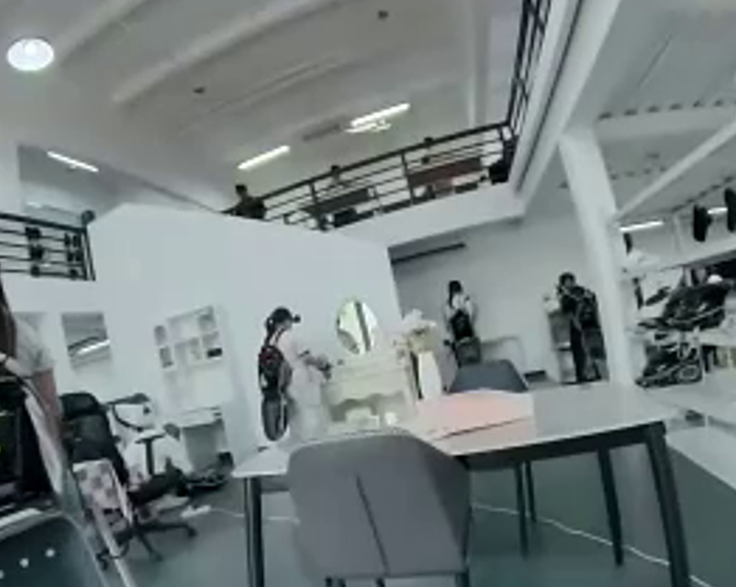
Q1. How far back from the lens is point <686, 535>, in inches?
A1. 55.0 in

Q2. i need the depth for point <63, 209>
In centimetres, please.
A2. 577.1 cm

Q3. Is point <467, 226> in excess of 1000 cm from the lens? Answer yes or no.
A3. no

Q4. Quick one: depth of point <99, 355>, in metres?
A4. 5.522 m

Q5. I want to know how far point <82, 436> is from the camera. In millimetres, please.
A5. 2340 mm

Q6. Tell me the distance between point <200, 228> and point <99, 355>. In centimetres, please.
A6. 252.9 cm

